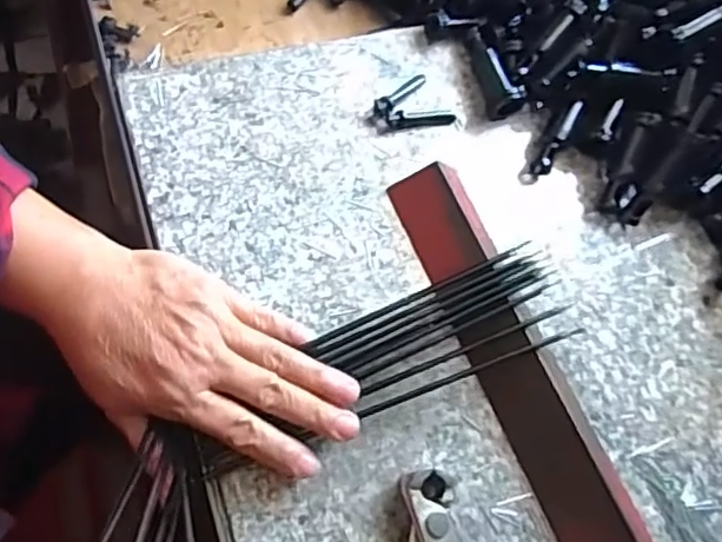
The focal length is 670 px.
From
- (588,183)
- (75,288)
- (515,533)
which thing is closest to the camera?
(75,288)

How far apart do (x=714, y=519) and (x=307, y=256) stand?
0.262 m

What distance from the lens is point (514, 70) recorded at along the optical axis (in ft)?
1.537

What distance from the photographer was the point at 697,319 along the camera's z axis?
1.559ft

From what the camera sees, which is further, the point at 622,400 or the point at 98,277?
the point at 622,400

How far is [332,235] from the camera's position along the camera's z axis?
1.339 feet

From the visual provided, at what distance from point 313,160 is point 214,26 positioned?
13.5 cm

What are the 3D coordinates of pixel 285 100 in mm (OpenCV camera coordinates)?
(-49, -111, 426)

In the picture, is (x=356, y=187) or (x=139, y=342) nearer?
(x=139, y=342)

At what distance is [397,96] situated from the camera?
1.480ft

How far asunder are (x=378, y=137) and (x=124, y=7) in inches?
7.97

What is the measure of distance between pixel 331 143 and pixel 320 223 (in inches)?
2.22

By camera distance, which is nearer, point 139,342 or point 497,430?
point 139,342

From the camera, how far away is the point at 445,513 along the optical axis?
37.0 centimetres

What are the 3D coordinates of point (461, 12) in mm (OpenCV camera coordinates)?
(70, -187, 487)

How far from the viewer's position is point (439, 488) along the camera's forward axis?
369mm

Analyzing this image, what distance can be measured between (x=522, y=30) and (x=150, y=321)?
32.7cm

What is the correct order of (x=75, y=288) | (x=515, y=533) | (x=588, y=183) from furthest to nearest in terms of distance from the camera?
(x=588, y=183)
(x=515, y=533)
(x=75, y=288)

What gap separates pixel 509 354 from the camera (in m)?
0.393

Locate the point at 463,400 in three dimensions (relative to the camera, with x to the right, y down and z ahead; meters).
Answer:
(0.053, 0.069, 0.405)

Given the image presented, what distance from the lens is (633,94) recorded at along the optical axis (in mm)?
482

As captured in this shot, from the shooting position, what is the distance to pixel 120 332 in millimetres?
325

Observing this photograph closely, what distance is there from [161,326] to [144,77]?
0.562 ft
